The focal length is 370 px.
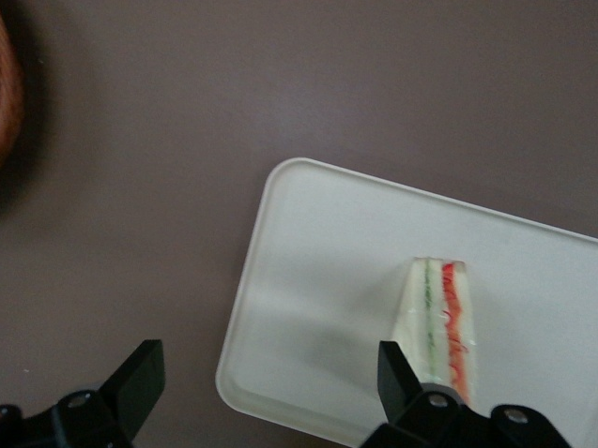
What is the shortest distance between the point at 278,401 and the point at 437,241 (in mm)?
229

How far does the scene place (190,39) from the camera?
0.350m

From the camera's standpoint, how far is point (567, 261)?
0.332 meters

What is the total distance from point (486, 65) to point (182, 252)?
337 millimetres

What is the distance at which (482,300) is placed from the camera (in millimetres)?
343

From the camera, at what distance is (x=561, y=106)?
1.054 feet

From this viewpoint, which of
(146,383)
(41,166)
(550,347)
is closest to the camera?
(146,383)

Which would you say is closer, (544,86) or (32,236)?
(544,86)

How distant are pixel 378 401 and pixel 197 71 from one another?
0.372 meters

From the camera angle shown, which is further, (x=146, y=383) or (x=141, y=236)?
(x=141, y=236)

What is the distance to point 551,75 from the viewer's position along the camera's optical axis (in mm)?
320

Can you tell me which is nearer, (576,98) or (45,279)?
(576,98)

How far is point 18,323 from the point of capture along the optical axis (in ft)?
1.304

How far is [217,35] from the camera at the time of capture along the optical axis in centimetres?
34.7

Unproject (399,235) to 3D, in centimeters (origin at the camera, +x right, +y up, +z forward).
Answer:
(9.5, -1.1, 34.5)

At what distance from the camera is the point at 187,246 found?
1.213 ft

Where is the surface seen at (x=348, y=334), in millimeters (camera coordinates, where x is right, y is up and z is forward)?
(49, -110, 360)

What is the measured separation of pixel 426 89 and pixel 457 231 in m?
0.135

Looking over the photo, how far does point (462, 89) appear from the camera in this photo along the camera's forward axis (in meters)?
0.329

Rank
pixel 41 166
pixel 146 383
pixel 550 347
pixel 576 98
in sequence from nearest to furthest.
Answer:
pixel 146 383
pixel 576 98
pixel 550 347
pixel 41 166

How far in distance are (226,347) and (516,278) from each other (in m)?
0.289

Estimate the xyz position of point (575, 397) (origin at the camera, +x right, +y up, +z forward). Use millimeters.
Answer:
(263, -166, 342)

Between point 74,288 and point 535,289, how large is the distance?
464mm
